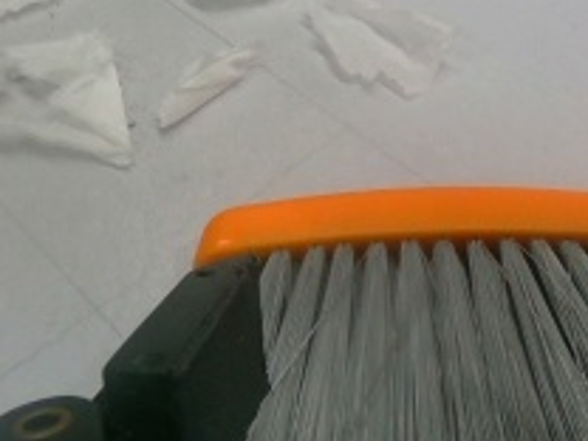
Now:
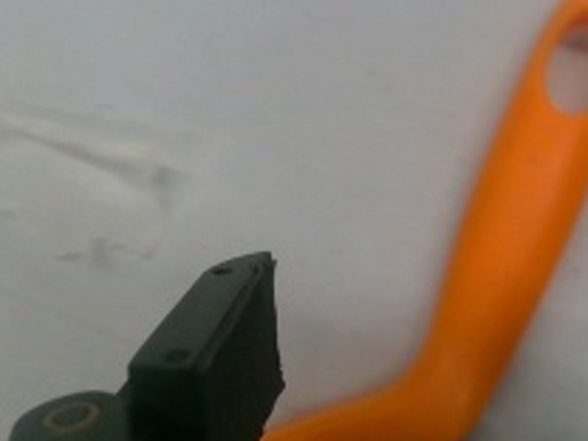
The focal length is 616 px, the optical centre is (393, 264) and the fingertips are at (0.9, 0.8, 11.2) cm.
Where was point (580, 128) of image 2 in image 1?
out of view
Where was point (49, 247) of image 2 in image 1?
[336, 67]
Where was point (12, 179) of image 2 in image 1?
[329, 31]
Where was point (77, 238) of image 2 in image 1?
[359, 72]
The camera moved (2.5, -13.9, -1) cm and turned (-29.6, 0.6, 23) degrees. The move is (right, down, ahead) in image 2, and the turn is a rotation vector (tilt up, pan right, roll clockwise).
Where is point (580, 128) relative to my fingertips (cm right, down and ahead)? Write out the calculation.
Same point in image 1: out of view, so can't triangulate
Depth by eye ≈ 13.7 cm
Right of the camera = (x - centre x) * depth / focal length = (580 - 393) * 13.7 / 616 = 4.2 cm
Down from the camera = (y - centre y) * depth / focal length = (128 - 264) * 13.7 / 616 = -3.0 cm
Offset = (right, down, depth) - fingertips = (4.2, -3.0, 13.7) - (0.9, 0.8, 11.2) = (3.3, -3.8, 2.5) cm
Is that point where the fingertips would close? no
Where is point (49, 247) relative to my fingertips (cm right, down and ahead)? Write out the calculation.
Same point in image 1: (336, 67)
Lens distortion: small
Corrected for the turn = (336, 67) rotated by (29.6, -0.6, -23) degrees = (127, -328)
Parallax in y = -328 - 247 = -575 px
Pixels from centre = -328 - 264 = -592 px
Depth = (focal length * move down - pixels from centre * move ahead) / parallax = (616 * (-13.9) - (-592) * (-1)) / (-575) = (-8562.4 - 592) / (-575) = -9154.4 / (-575) = 15.9 cm
Right of the camera = (x - centre x) * depth / focal length = (49 - 393) * 15.9 / 616 = -8.9 cm
Down from the camera = (y - centre y) * depth / focal length = (247 - 264) * 15.9 / 616 = -0.4 cm
Offset = (right, down, depth) - fingertips = (-8.9, -0.4, 15.9) - (0.9, 0.8, 11.2) = (-9.8, -1.2, 4.7) cm
Is that point where the fingertips would close? no
